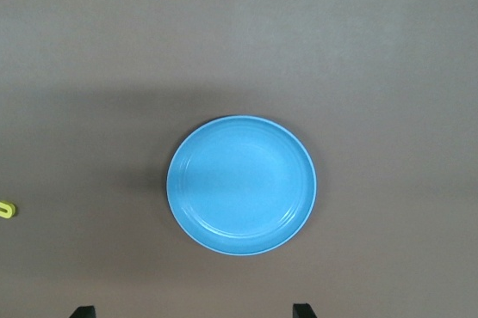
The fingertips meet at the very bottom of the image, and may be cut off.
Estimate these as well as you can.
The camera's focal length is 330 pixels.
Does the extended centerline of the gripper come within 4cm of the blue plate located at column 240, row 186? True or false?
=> False
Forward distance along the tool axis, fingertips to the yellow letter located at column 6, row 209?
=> Roughly 33.1cm
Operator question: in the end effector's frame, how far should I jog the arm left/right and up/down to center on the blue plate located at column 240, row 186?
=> 4.6cm right and 2.8cm up
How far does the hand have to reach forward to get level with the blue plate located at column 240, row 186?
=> Roughly 30.0cm
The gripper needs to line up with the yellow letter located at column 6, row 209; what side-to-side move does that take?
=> 29.9cm left
